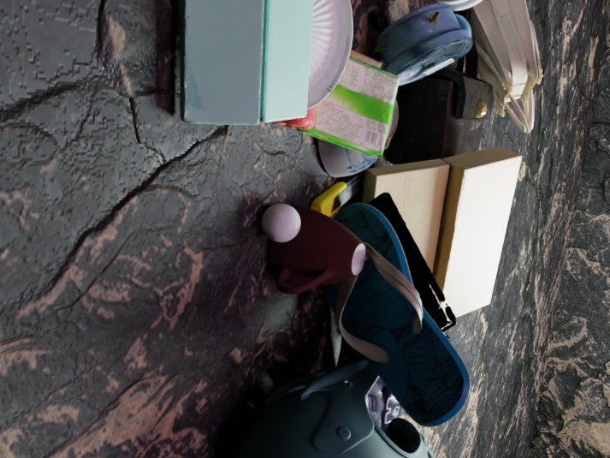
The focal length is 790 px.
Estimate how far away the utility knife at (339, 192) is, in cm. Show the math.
Edges: (314, 210), (360, 173)
Actual size across the line of sight ≈ 7.4 cm
Apparent size = √((360 - 314)² + (210 - 173)²) = 59 px
Depth = focal length · actual size / apparent size = 790 · 7.4 / 59 = 99.1 cm
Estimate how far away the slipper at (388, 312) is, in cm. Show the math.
Edges: (337, 213), (446, 422)
Actual size across the line of sight ≈ 26.4 cm
Apparent size = √((446 - 337)² + (422 - 213)²) = 236 px
Depth = focal length · actual size / apparent size = 790 · 26.4 / 236 = 88.4 cm
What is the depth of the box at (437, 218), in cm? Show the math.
Edges: (457, 155), (458, 317)
Actual size across the line of sight ≈ 22.8 cm
Apparent size = √((458 - 457)² + (317 - 155)²) = 162 px
Depth = focal length · actual size / apparent size = 790 · 22.8 / 162 = 111.2 cm
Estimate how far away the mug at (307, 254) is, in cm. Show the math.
Edges: (266, 250), (366, 250)
Actual size across the line of sight ≈ 10.9 cm
Apparent size = 366 - 266 = 100 px
Depth = focal length · actual size / apparent size = 790 · 10.9 / 100 = 86.1 cm
